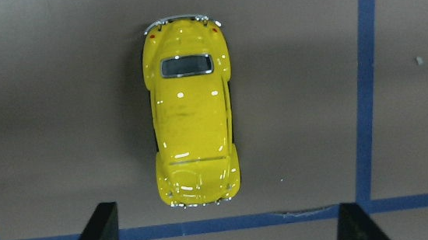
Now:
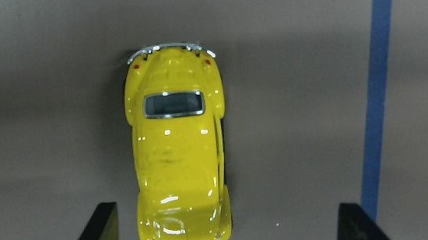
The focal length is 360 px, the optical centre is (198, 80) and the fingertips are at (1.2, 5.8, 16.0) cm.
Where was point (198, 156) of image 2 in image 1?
[209, 109]
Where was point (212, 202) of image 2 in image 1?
[223, 155]
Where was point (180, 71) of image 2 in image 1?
[191, 38]
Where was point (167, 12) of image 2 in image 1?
out of view
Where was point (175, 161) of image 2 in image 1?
[190, 114]
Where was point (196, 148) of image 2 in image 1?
[207, 102]
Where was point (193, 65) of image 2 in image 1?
[202, 33]
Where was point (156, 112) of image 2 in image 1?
[171, 73]
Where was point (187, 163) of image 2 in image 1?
[200, 116]
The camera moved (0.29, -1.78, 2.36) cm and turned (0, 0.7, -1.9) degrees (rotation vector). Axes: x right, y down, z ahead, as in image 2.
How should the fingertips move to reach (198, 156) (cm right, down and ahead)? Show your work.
Match in image 1: (209, 109)
Lens distortion: small
Without the rotation = (209, 109) rotated by (0, -0.7, 1.9) degrees = (204, 109)
Disparity in y = 109 − 156 = -47 px
Pixels from centre = 109 − 80 = 29 px
Depth = (focal length × move down − pixels from centre × move ahead) / disparity = (360 × (-1.78) − 29 × 2.36) / (-47) = (-640.8 − 68.44) / (-47) = -709.24 / (-47) = 15.1 cm
Right of the camera = (x − centre x) × depth / focal length = (198 − 198) × 15.1 / 360 = 0.0 cm
Down from the camera = (y − centre y) × depth / focal length = (156 − 80) × 15.1 / 360 = 3.2 cm
From the fingertips = (right, down, depth) − fingertips = (0.0, 3.2, 15.1) − (1.2, 5.8, 16.0) = (-1.2, -2.6, -0.9) cm
Is that point where the fingertips would close? no
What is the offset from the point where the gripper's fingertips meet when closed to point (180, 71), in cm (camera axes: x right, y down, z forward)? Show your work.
Match in image 1: (191, 38)
Lens distortion: small
Without the rotation = (191, 38) rotated by (0, -0.7, 1.9) degrees = (188, 38)
Disparity in y = 38 − 71 = -33 px
Pixels from centre = 38 − 80 = -42 px
Depth = (focal length × move down − pixels from centre × move ahead) / disparity = (360 × (-1.78) − (-42) × 2.36) / (-33) = (-640.8 − (-99.12)) / (-33) = -541.68 / (-33) = 16.4 cm
Right of the camera = (x − centre x) × depth / focal length = (180 − 198) × 16.4 / 360 = -0.8 cm
Down from the camera = (y − centre y) × depth / focal length = (71 − 80) × 16.4 / 360 = -0.4 cm
From the fingertips = (right, down, depth) − fingertips = (-0.8, -0.4, 16.4) − (1.2, 5.8, 16.0) = (-2.0, -6.2, 0.4) cm
Is that point where the fingertips would close? no
